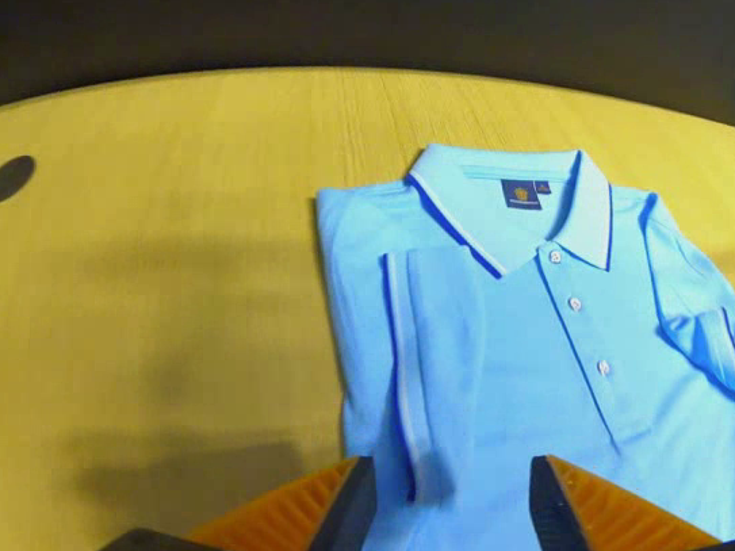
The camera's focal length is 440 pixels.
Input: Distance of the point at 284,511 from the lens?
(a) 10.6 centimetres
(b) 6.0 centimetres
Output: (a) 10.6 centimetres
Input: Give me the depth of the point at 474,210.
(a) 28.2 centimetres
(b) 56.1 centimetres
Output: (a) 28.2 centimetres
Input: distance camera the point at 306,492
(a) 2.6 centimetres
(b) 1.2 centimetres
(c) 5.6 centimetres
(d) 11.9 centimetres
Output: (d) 11.9 centimetres
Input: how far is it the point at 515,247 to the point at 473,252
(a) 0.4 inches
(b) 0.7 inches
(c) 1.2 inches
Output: (c) 1.2 inches
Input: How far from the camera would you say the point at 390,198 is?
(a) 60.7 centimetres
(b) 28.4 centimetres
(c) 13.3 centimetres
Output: (b) 28.4 centimetres
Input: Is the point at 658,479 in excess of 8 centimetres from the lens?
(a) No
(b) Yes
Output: (b) Yes
